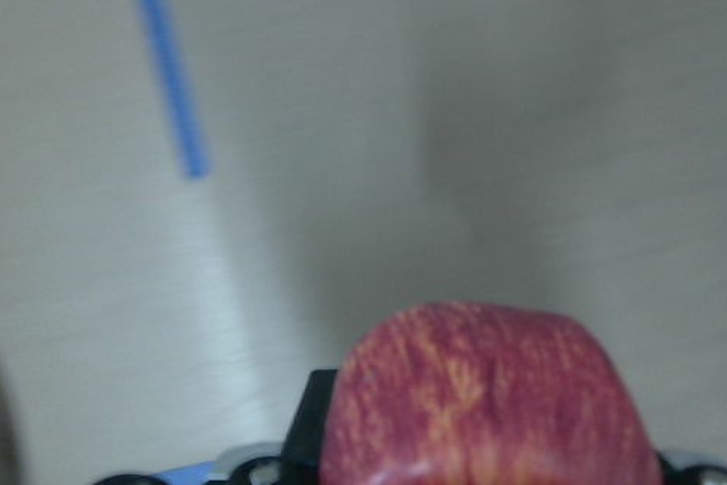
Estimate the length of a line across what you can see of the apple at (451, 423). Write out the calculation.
Real span ≈ 4.9 cm
Edges: (326, 423), (640, 423)
Apparent span = 640 - 326 = 314 px
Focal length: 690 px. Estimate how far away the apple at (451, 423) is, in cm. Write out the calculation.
Depth = focal length × real span / apparent span = 690 × 4.9 / 314 = 10.8 cm
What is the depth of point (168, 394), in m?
0.246
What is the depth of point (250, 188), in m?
0.234
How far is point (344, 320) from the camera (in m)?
0.237
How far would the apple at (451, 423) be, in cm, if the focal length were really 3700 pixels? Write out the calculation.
Depth = focal length × real span / apparent span = 3700 × 4.9 / 314 = 57.7 cm
